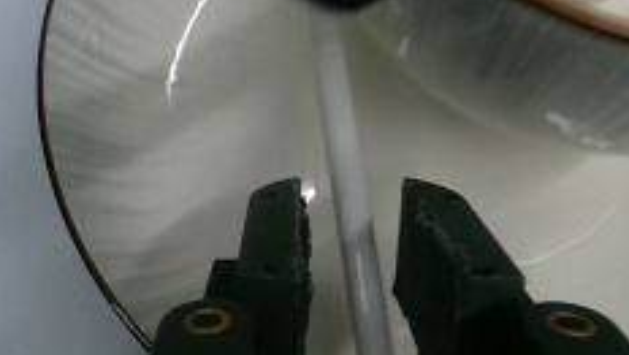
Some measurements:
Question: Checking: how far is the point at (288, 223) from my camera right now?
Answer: 8.5 centimetres

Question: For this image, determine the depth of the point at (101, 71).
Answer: 12.5 centimetres

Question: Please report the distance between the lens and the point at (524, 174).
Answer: 13.5 centimetres

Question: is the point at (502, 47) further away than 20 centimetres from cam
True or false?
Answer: False

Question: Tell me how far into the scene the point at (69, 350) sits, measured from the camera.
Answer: 12.5 centimetres

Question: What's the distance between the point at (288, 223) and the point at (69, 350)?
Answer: 7.1 centimetres

